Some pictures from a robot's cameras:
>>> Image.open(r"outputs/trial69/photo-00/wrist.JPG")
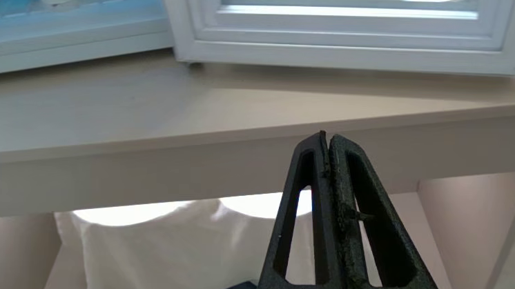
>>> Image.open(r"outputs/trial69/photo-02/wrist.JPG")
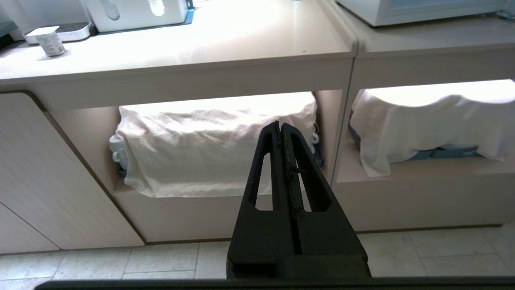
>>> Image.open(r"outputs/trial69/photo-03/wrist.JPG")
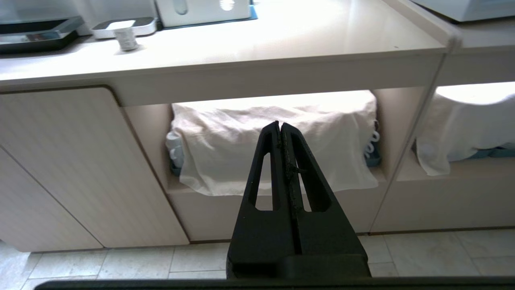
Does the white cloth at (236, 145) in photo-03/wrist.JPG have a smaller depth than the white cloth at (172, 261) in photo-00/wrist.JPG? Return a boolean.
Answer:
false
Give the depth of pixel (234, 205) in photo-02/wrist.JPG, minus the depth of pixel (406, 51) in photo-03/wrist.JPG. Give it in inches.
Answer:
16.7 inches
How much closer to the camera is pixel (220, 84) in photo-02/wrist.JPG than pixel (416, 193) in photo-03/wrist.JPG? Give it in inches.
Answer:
12.8 inches
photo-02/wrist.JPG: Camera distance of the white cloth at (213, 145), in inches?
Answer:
36.4 inches
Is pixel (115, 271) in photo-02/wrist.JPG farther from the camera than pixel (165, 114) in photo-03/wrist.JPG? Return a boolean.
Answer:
true
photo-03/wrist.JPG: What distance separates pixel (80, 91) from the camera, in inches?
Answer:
25.2 inches
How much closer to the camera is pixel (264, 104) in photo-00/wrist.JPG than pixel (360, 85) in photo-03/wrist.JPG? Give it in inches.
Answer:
7.0 inches
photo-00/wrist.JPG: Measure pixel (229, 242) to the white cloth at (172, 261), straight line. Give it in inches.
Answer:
4.3 inches
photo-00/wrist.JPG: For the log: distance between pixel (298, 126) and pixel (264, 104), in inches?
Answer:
2.0 inches
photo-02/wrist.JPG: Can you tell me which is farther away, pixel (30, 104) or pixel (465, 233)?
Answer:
pixel (465, 233)
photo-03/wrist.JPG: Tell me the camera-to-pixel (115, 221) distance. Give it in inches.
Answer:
41.1 inches
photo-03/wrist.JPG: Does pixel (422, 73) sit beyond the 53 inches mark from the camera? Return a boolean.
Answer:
false
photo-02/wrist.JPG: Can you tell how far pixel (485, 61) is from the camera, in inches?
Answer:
24.4 inches
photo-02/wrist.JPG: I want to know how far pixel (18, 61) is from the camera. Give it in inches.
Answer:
27.8 inches
